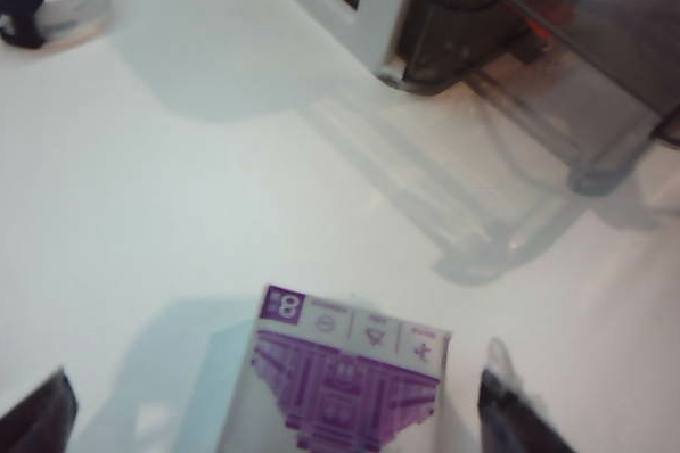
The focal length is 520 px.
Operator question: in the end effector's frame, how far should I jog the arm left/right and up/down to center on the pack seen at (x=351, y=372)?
16 millimeters to the right and 27 millimeters down
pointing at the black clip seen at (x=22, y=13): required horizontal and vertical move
116 millimeters to the left and 37 millimeters up
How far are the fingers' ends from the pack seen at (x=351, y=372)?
around 41 millimeters
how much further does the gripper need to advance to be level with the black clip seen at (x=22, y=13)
around 153 millimeters
